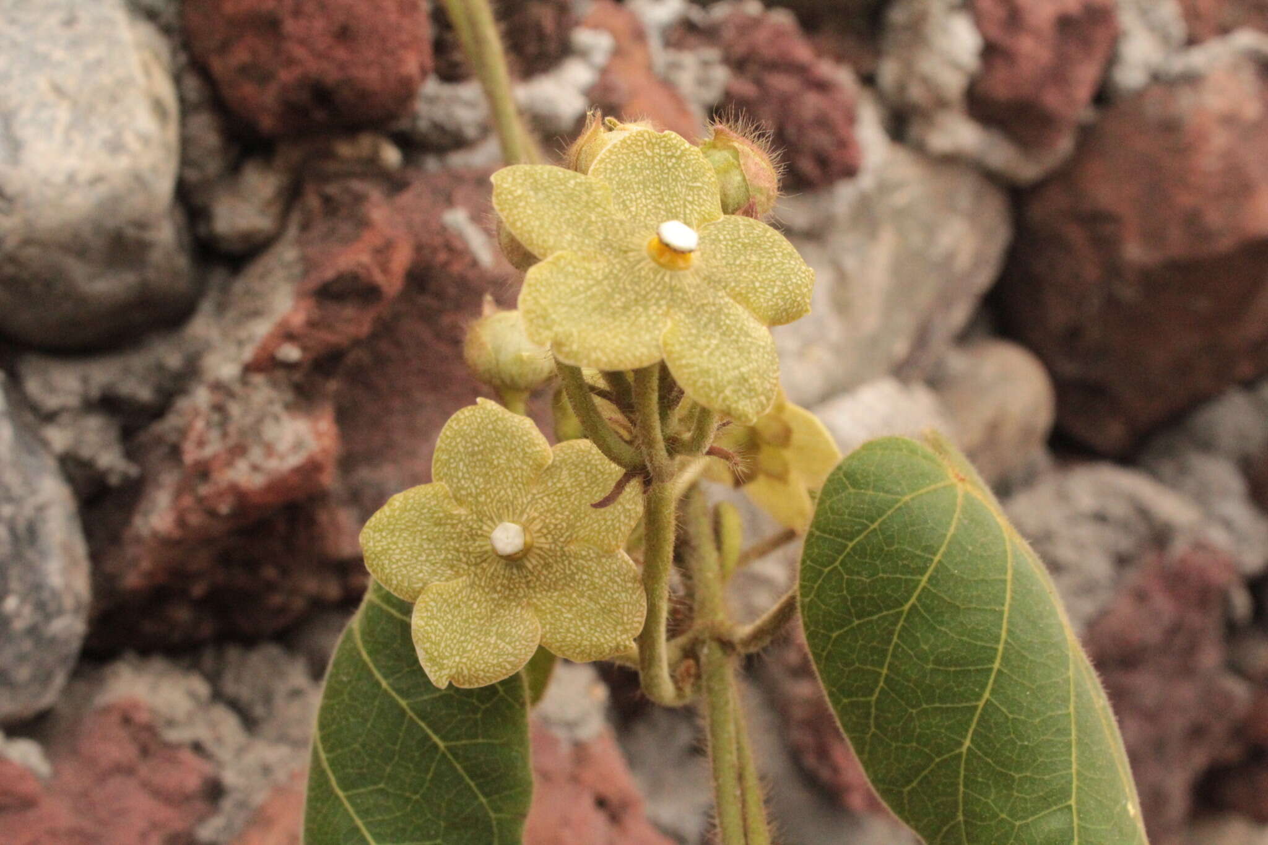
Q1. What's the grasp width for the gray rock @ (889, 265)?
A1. About 6.4 cm.

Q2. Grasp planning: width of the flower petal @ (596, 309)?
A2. About 1.3 cm.

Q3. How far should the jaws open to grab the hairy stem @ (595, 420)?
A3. About 0.2 cm.

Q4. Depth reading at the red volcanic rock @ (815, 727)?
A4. About 32.0 cm.

